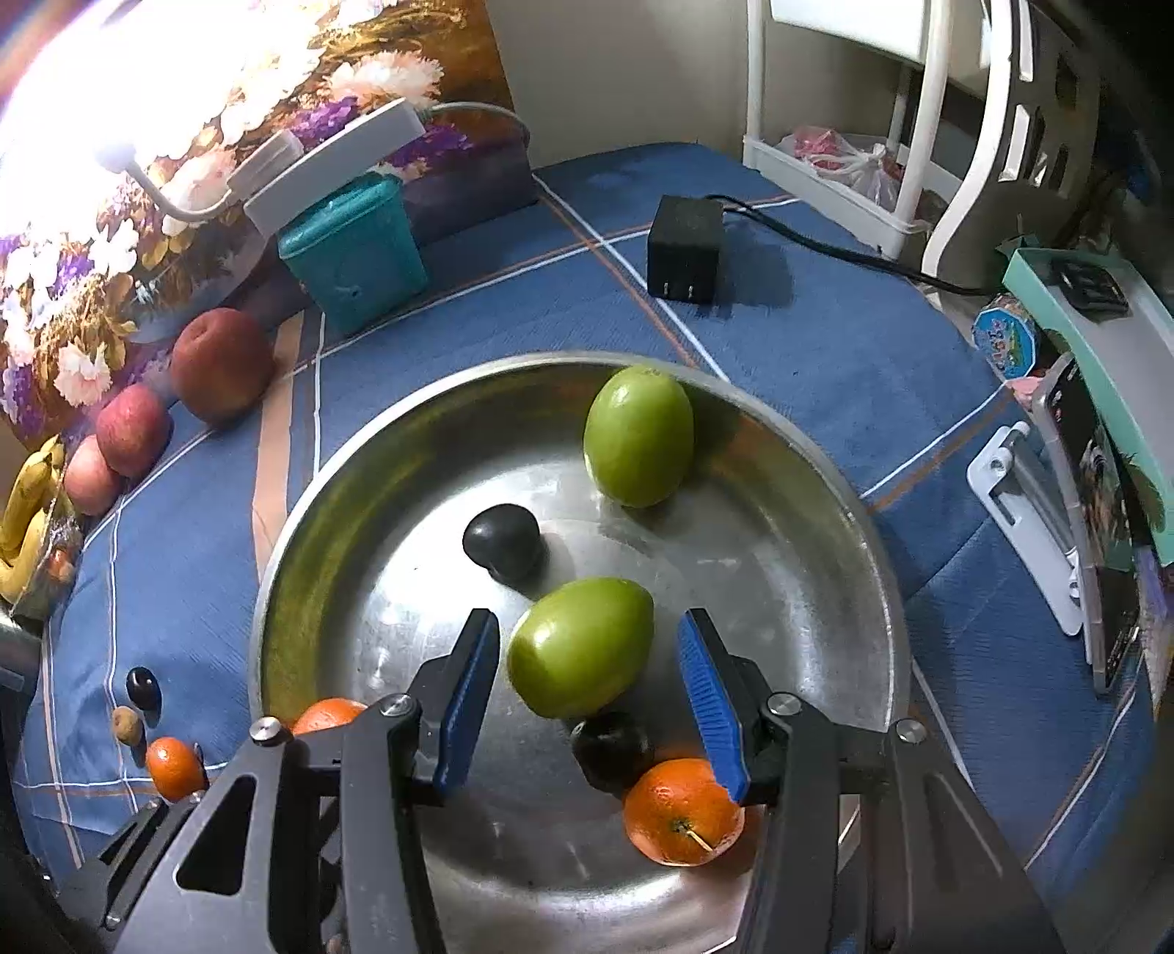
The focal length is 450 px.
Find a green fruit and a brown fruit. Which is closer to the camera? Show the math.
Green fruit: pixel (580, 643), depth ≈ 12.3 cm
Brown fruit: pixel (221, 359), depth ≈ 20.5 cm
Depths: 12.3 < 20.5
Answer: green fruit
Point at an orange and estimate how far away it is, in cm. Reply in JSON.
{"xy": [682, 820], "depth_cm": 10.4}
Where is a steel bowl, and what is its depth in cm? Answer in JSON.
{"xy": [368, 588], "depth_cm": 17.7}
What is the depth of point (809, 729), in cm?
6.7
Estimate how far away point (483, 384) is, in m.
0.179
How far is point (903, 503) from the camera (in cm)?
16.7
